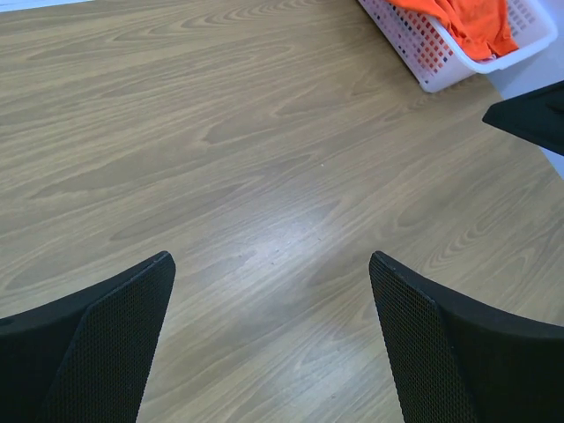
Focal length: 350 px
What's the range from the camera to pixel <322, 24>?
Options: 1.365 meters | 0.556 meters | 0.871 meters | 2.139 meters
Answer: 0.556 meters
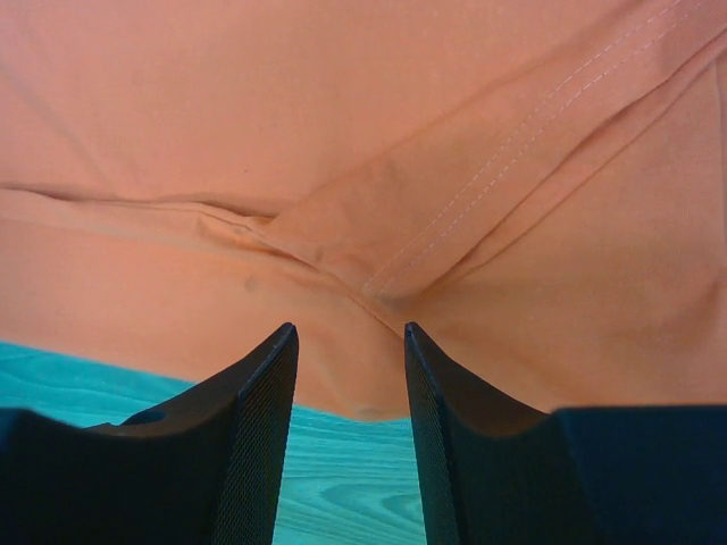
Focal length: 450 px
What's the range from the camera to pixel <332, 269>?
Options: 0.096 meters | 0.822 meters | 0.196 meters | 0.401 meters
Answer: 0.196 meters
